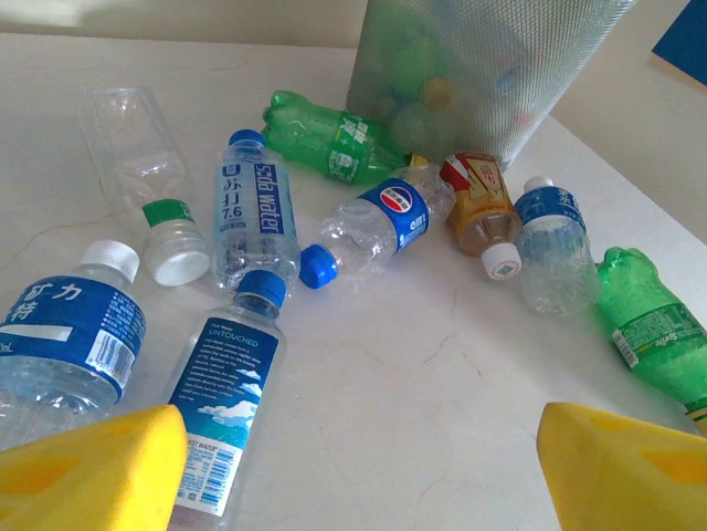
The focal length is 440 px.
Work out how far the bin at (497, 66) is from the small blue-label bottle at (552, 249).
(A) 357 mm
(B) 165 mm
(B) 165 mm
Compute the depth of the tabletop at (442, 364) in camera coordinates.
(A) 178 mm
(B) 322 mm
(B) 322 mm
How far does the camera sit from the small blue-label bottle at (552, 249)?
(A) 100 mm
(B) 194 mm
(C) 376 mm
(C) 376 mm
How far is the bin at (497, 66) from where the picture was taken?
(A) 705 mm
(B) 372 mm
(B) 372 mm
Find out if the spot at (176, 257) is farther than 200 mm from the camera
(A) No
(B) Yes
(B) Yes
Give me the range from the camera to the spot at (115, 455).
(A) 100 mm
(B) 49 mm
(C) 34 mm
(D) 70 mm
(D) 70 mm
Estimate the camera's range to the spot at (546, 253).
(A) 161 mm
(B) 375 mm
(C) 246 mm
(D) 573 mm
(B) 375 mm
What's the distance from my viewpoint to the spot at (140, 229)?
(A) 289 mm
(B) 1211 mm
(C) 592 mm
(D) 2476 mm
(A) 289 mm
